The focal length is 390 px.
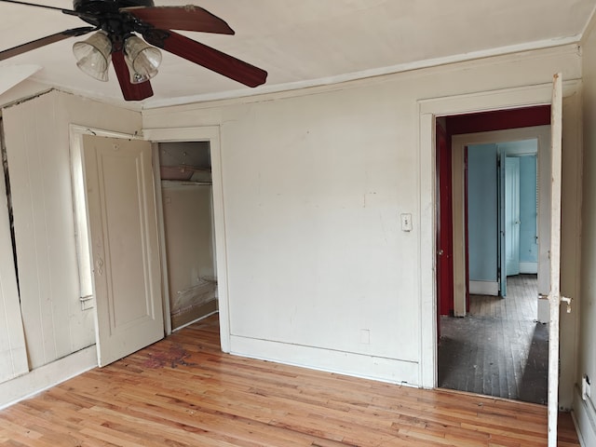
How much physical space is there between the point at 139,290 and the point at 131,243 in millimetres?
456

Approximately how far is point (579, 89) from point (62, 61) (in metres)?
3.33

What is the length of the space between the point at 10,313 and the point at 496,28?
373 cm

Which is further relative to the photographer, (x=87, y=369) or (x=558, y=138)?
(x=87, y=369)

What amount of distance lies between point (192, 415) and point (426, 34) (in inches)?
111

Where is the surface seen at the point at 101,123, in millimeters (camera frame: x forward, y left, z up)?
(3475, 1759, 898)

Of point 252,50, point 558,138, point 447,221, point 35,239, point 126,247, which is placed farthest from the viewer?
point 447,221

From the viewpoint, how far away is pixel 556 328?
1959mm

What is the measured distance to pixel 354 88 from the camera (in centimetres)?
296

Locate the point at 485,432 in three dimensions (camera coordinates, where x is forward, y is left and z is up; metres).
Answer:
(2.33, -1.13, -1.26)

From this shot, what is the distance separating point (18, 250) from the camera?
113 inches

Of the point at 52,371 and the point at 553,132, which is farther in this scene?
the point at 52,371

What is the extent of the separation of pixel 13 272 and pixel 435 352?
3156mm

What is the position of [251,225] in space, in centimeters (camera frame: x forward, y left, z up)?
(343, 41, -2)

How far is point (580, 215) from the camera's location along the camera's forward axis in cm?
238

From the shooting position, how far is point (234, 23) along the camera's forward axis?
2061 mm

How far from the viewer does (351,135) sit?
299cm

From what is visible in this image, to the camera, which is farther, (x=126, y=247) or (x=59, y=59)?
(x=126, y=247)

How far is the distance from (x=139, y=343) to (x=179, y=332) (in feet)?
1.81

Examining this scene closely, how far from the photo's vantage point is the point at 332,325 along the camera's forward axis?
126 inches

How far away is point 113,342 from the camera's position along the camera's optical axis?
3.45 metres

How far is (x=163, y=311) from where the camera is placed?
13.5 feet

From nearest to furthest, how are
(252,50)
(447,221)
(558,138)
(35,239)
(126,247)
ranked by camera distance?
(558,138)
(252,50)
(35,239)
(126,247)
(447,221)
